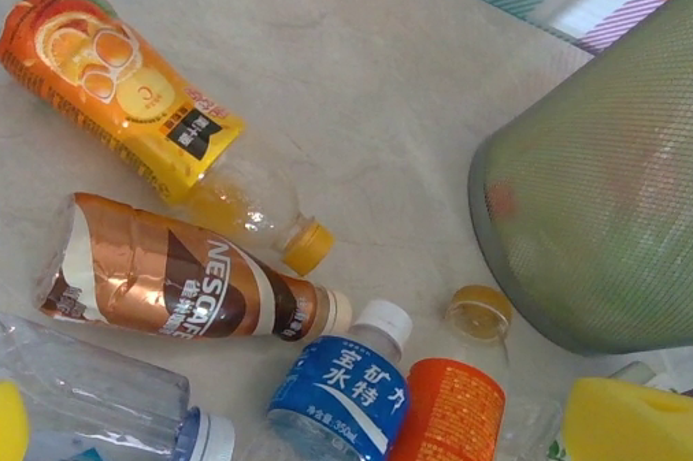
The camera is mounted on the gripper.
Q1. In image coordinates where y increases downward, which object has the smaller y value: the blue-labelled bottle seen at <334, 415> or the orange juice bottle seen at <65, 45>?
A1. The orange juice bottle

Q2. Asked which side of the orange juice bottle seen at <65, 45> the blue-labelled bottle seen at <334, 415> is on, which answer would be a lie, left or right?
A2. Left

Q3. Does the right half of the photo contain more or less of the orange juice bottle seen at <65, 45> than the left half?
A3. Less

